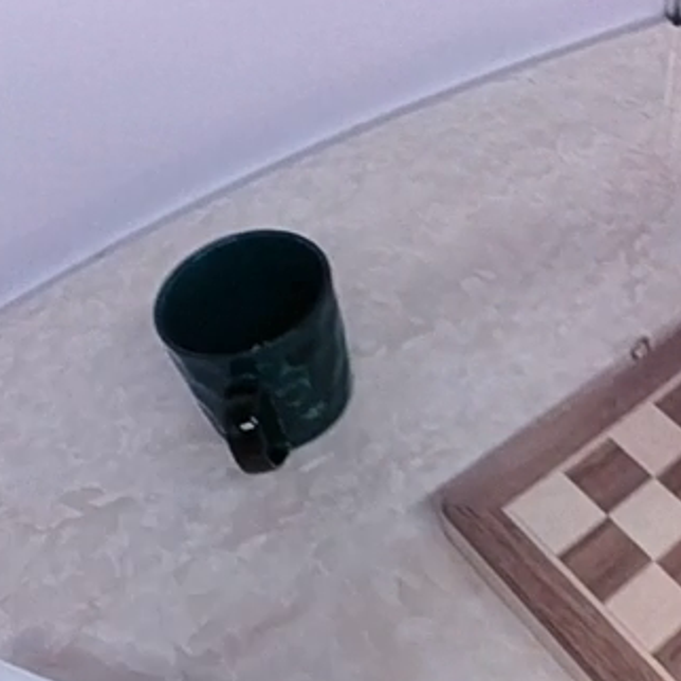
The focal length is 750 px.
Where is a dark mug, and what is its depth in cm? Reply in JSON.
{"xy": [246, 311], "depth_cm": 40.2}
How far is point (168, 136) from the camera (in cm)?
52.3
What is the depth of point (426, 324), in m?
0.434
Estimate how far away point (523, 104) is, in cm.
56.6
